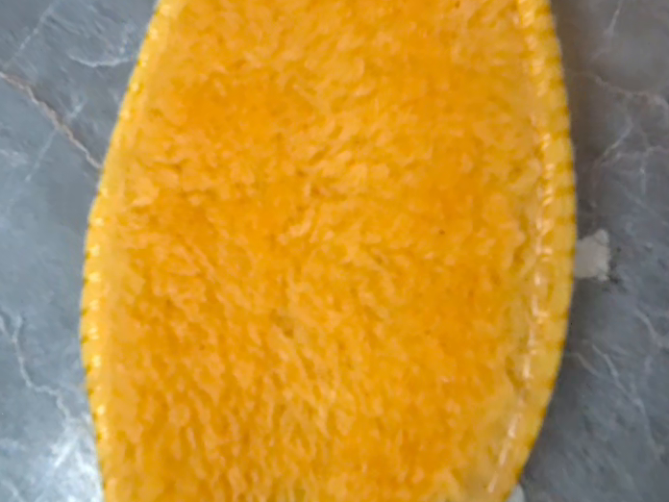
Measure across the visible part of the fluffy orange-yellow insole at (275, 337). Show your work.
Physical size ≈ 7.8 cm
Edges: (82, 323), (559, 359)
Size in the image = √((559 − 82)² + (359 − 323)²) = 478 px
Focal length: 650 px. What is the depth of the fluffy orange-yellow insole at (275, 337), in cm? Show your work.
Depth = focal length × physical size ÷ size in the image = 650 × 7.8 ÷ 478 = 10.6 cm
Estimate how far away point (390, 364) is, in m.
0.104
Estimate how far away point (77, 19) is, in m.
0.129
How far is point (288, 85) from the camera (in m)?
0.115
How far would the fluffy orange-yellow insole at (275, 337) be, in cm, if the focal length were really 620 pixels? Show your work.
Depth = focal length × physical size ÷ size in the image = 620 × 7.8 ÷ 478 = 10.1 cm
